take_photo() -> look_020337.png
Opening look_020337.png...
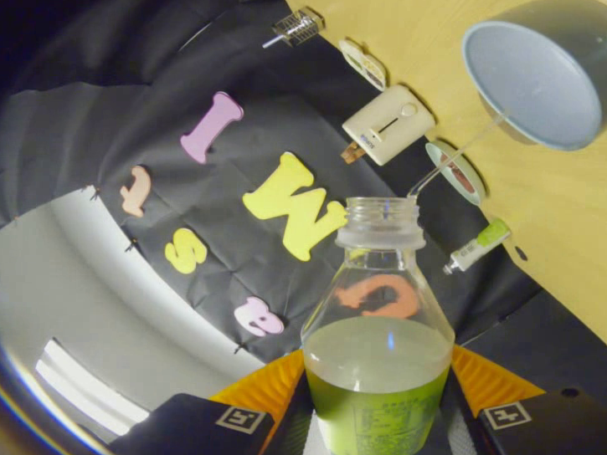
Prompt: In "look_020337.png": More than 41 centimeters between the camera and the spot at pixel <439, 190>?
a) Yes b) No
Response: a) Yes

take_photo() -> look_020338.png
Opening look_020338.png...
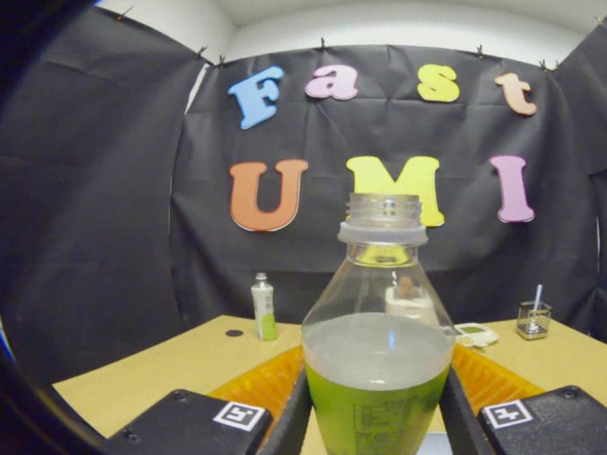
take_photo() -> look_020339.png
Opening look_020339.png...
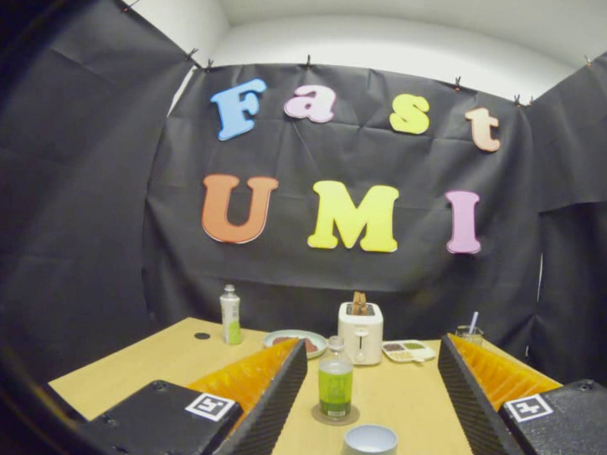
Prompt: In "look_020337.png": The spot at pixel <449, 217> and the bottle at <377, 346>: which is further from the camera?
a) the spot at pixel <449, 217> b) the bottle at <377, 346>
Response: a) the spot at pixel <449, 217>

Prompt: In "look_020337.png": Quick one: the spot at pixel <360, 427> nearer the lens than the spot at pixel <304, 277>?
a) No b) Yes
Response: b) Yes

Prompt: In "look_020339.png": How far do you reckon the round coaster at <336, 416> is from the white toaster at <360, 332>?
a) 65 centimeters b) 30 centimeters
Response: b) 30 centimeters

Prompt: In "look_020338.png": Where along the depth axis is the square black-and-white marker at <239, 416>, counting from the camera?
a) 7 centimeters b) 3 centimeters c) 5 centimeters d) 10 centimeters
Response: a) 7 centimeters

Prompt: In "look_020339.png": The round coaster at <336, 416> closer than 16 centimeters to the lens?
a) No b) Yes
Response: a) No

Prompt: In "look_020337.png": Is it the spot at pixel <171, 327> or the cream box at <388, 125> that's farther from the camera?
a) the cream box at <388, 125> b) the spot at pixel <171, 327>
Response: b) the spot at pixel <171, 327>

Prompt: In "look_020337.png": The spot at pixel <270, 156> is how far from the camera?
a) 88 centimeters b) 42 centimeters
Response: a) 88 centimeters

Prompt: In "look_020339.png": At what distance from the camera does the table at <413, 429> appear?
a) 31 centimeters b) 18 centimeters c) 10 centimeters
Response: a) 31 centimeters

